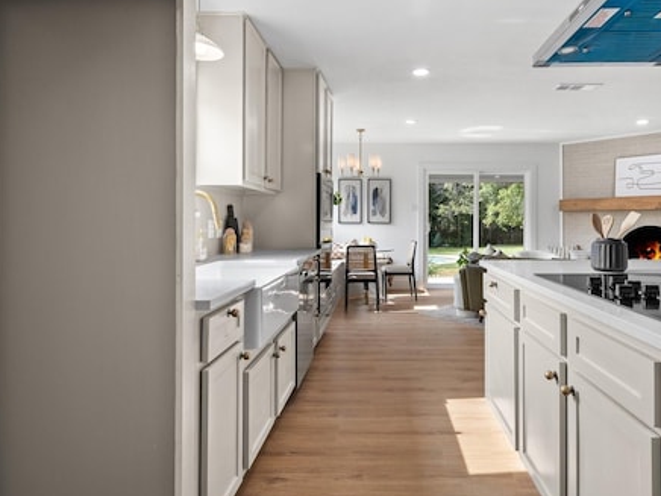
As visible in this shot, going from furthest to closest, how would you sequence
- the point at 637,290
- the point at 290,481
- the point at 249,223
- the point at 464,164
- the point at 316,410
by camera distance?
1. the point at 464,164
2. the point at 249,223
3. the point at 316,410
4. the point at 290,481
5. the point at 637,290

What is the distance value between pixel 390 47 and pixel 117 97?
260 cm

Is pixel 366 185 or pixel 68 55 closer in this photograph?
pixel 68 55

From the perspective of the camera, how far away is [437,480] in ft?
6.90

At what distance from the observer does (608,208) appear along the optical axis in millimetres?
7224

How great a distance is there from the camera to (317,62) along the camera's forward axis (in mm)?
4086

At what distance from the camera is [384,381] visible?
3428mm

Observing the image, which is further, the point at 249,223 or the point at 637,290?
the point at 249,223

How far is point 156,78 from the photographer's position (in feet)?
4.86

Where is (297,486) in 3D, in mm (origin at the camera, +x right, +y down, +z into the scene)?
(-125, 966, 2114)

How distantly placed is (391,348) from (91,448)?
307 centimetres

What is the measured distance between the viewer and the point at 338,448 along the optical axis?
244 centimetres

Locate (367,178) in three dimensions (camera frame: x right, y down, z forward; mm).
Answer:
(628, -1147, 8272)

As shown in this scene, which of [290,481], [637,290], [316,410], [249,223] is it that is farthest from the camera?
[249,223]

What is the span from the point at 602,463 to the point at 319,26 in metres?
2.96

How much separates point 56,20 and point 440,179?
7.37 metres

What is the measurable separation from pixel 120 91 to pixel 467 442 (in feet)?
6.88

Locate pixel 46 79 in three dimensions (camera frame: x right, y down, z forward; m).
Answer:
(-0.79, -0.47, 1.50)

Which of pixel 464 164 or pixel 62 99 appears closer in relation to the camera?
pixel 62 99

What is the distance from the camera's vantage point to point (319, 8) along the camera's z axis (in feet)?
9.88

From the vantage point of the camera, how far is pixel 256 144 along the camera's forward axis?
3432mm

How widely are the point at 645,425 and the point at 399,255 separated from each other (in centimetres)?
732

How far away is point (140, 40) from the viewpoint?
148cm
